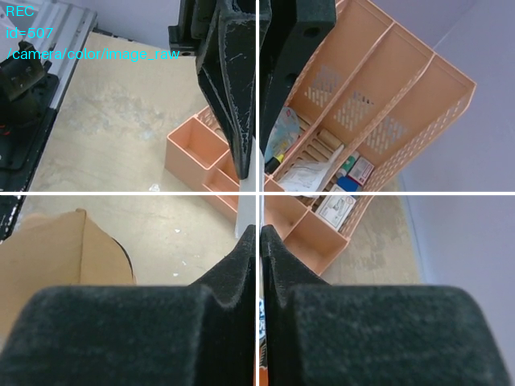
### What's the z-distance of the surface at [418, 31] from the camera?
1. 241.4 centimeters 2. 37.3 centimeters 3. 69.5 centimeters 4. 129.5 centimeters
3

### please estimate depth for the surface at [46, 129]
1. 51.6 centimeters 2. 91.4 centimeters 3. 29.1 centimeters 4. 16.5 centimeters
1

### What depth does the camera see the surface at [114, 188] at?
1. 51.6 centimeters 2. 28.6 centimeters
1

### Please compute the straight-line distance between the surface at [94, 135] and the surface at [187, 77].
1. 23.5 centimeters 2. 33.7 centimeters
1

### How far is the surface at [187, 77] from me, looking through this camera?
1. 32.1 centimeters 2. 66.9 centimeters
2

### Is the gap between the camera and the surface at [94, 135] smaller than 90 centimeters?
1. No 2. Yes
2

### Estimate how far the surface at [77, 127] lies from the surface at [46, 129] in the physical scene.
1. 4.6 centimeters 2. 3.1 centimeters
1

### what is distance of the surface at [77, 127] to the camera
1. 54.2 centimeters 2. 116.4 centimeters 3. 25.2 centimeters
1

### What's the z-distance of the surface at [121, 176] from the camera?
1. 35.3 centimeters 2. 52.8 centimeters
2

